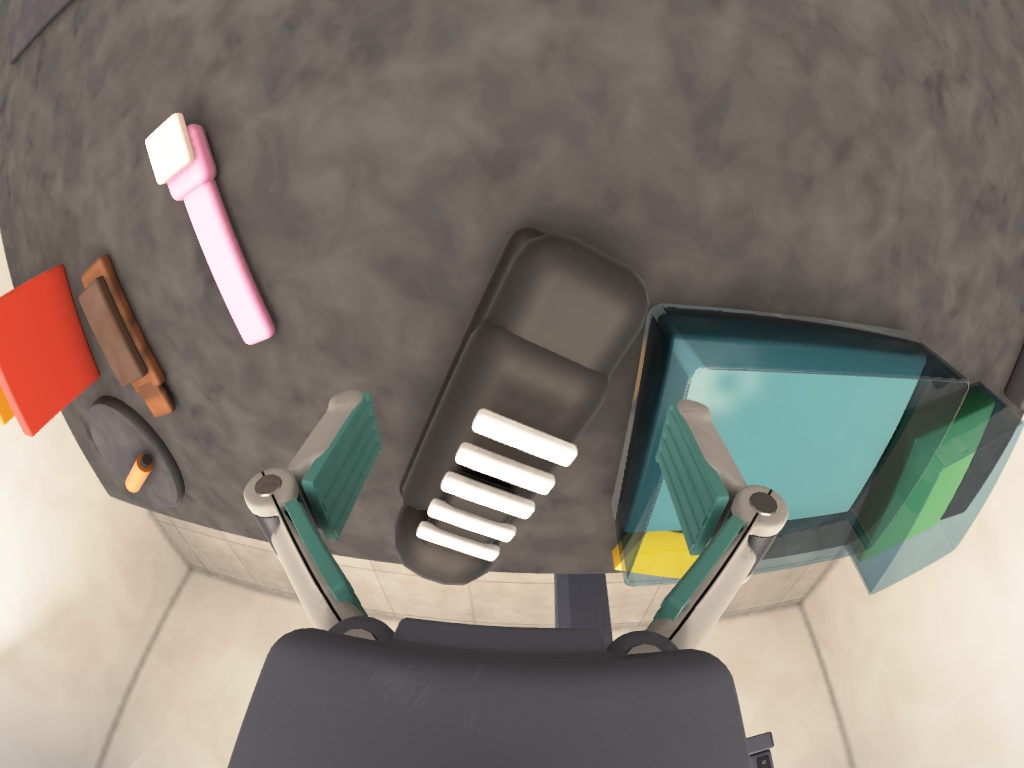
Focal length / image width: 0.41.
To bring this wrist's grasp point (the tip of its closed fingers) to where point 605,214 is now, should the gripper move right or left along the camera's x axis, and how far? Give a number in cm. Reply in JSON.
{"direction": "right", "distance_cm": 6.2}

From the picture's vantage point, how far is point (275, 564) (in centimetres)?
184.0

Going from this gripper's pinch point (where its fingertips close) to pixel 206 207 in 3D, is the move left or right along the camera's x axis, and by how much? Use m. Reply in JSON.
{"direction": "left", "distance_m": 0.241}

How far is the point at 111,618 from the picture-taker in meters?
1.273

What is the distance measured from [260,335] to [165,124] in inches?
7.76

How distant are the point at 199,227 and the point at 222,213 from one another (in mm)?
24

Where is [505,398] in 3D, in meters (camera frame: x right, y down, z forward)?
(-0.004, 0.008, 0.240)

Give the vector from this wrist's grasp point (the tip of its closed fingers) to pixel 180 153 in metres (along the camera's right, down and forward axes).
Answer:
(-0.248, -0.185, 0.070)

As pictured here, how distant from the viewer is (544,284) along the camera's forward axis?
0.706 ft

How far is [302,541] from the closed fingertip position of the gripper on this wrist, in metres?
0.077

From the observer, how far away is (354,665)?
0.146 ft

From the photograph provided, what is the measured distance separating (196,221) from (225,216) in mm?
27

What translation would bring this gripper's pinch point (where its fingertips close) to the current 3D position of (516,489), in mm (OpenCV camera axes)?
(1, 59, 144)

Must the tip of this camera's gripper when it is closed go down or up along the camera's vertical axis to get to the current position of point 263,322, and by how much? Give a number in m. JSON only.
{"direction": "up", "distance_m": 0.064}

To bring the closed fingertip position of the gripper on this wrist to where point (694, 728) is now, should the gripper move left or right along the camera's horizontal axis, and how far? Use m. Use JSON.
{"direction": "right", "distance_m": 0.021}

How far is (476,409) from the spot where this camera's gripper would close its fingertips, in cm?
11.5

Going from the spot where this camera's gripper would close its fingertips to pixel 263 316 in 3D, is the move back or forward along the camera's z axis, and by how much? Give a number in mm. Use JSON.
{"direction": "forward", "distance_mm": 163}

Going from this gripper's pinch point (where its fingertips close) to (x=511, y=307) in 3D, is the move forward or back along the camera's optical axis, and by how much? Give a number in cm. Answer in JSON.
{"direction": "forward", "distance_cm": 9.2}

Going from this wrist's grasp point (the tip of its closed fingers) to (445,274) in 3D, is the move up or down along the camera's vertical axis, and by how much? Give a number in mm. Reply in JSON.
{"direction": "up", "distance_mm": 93}

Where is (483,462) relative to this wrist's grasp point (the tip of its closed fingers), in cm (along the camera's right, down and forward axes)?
(-1.8, 3.0, 9.5)
